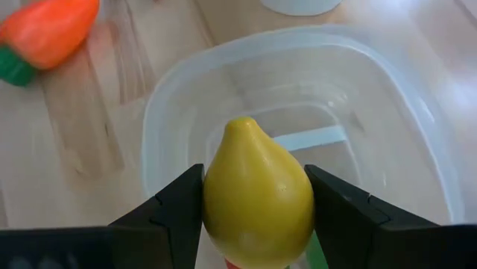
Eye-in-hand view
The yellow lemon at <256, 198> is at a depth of 3in.
